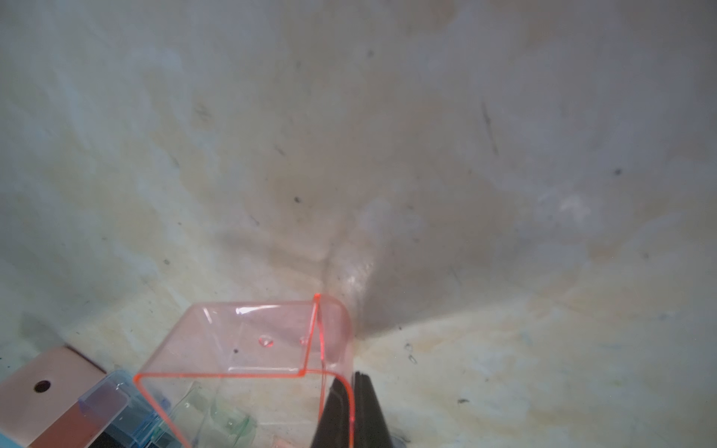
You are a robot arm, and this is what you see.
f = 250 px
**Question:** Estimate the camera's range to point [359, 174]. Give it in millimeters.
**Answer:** Roughly 69mm

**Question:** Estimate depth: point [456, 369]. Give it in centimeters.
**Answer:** Roughly 9.8cm

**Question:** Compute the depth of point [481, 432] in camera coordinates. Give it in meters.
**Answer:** Roughly 0.115m

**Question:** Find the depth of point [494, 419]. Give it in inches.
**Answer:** Roughly 4.2in

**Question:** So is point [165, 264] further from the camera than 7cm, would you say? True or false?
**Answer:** True

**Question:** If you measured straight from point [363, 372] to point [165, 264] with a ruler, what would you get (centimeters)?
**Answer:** Roughly 10.3cm

